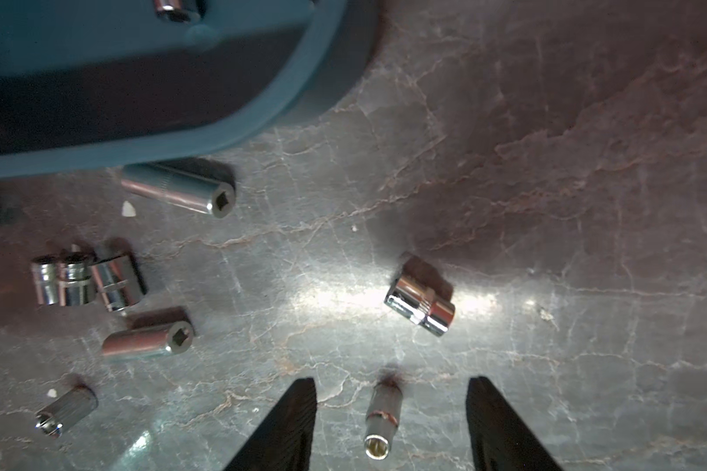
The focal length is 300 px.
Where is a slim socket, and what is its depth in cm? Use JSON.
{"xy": [384, 421], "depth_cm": 13.8}
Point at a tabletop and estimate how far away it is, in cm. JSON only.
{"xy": [609, 243], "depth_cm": 12.3}
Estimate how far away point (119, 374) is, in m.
0.192
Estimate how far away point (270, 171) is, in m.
0.141
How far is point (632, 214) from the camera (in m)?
0.119
